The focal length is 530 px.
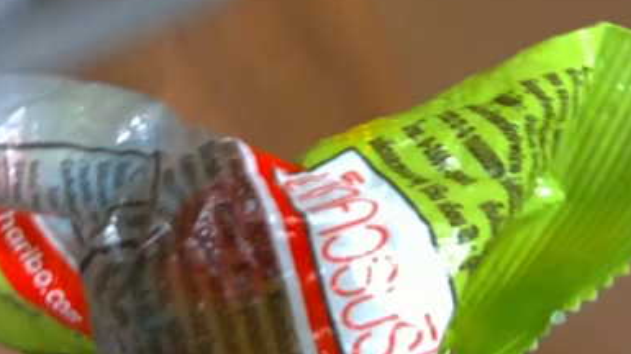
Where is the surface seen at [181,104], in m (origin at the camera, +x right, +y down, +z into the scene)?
(-0.133, -0.073, 0.535)

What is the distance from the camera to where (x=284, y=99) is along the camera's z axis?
61.3cm

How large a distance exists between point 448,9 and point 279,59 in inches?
7.91

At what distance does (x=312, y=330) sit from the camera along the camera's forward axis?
6.4cm

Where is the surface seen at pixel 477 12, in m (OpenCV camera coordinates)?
(0.179, -0.181, 0.575)

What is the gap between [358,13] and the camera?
0.68m

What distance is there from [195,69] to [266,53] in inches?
3.56

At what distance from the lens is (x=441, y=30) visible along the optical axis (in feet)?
2.04

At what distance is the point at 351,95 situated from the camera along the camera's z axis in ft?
2.23

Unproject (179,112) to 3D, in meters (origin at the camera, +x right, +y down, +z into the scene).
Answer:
(-0.135, -0.065, 0.534)

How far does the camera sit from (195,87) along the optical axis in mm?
544

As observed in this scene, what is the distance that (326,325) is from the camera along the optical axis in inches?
2.50

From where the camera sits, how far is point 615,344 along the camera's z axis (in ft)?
2.40

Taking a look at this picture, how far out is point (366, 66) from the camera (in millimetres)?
694
